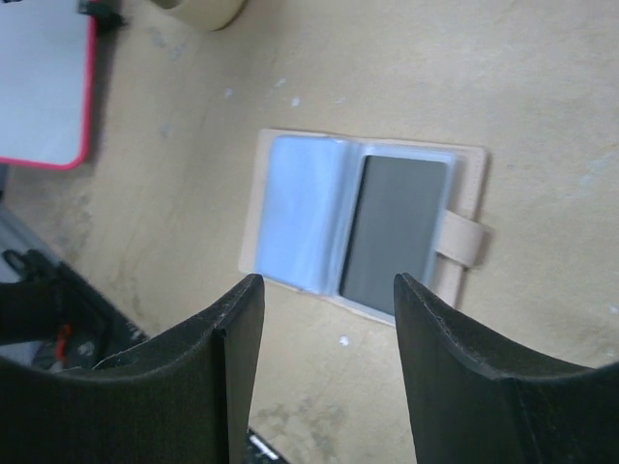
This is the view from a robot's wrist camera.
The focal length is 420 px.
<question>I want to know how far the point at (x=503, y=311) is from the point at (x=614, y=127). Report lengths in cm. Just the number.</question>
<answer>9.8</answer>
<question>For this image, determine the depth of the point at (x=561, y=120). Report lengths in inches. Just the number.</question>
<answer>7.6</answer>
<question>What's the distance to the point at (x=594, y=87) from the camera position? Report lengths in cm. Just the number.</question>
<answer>18.5</answer>
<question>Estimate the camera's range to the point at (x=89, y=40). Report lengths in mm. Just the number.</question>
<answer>429</answer>
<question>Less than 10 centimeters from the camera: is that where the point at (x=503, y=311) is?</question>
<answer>no</answer>
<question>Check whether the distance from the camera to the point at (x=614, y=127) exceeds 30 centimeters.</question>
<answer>no</answer>
